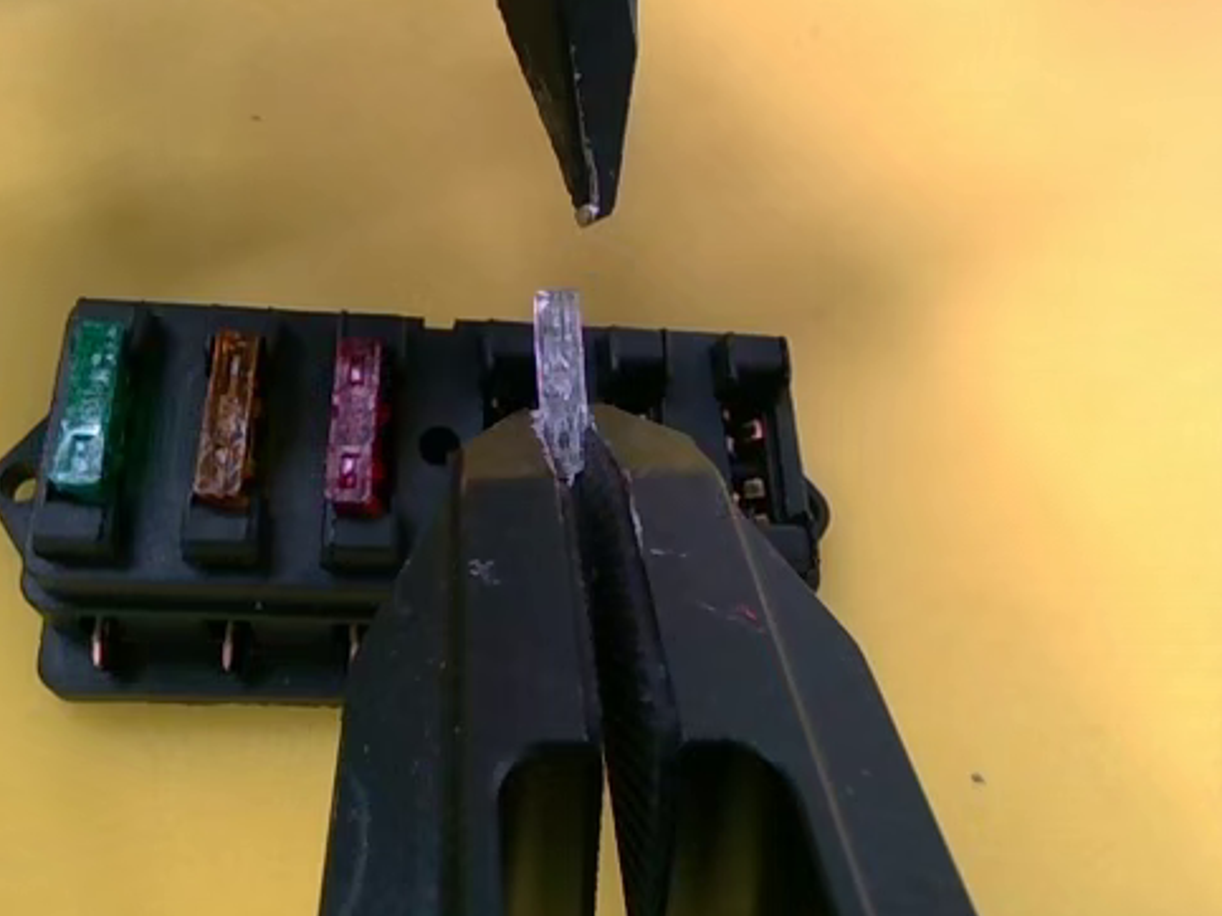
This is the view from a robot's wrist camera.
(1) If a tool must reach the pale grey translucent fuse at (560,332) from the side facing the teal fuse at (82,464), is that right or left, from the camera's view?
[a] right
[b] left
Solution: [b]
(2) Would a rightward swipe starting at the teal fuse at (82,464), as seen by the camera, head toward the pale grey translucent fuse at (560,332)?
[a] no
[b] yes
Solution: [b]
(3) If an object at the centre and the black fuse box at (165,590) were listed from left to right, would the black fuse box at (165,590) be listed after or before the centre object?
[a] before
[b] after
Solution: [a]
